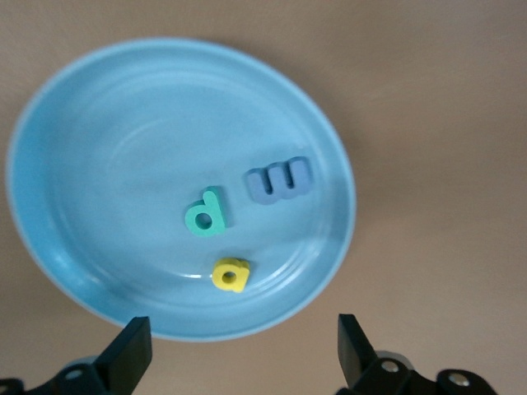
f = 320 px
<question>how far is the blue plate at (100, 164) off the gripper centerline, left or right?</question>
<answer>About 9.0 centimeters to the left, I think.</answer>
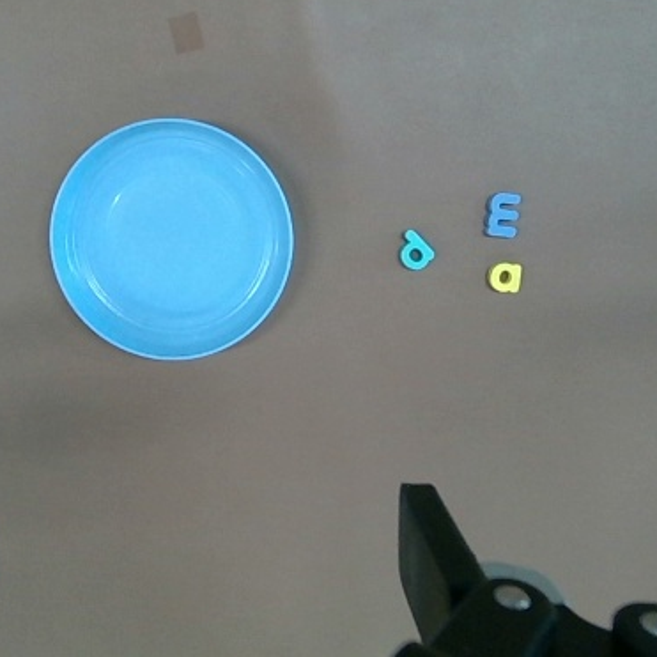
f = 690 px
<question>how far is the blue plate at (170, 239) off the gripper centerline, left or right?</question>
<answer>About 5.1 centimeters to the left, I think.</answer>
